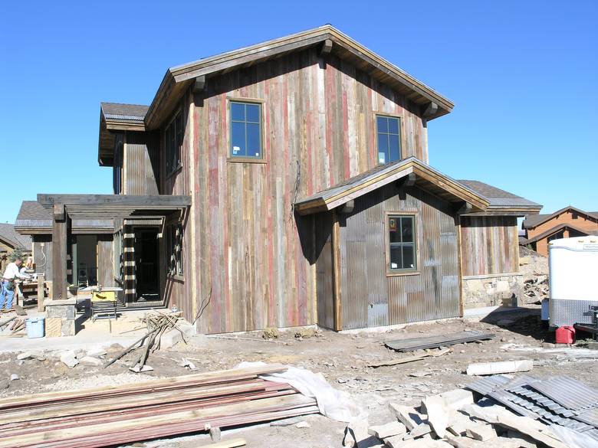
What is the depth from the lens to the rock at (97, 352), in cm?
907.4
